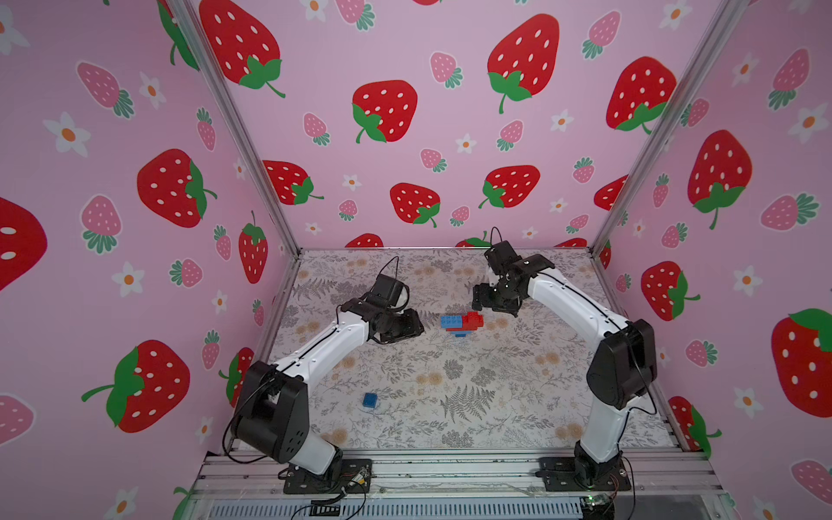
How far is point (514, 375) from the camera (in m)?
0.912
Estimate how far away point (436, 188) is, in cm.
106.5
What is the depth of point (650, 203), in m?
0.962
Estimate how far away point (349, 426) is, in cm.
82.9
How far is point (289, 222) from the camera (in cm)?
116.6
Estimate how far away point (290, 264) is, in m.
1.250
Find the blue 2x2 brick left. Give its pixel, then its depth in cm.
(370, 399), 85.8 cm
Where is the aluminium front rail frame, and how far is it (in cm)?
(549, 484), 73.9 cm
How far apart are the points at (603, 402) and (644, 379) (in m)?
0.074
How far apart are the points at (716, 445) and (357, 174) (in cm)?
122.0
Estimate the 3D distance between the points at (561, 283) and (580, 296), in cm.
4.2
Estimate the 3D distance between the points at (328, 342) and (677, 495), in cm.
86.6
